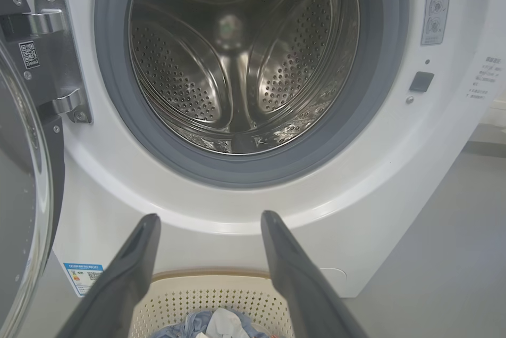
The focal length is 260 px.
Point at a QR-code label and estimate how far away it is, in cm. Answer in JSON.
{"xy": [27, 49], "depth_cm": 21.1}
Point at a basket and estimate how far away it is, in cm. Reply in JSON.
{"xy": [181, 295], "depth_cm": 43.8}
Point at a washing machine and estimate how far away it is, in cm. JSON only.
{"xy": [91, 106], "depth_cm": 28.5}
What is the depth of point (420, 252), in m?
0.656
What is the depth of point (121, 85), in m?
0.273
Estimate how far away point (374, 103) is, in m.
0.298
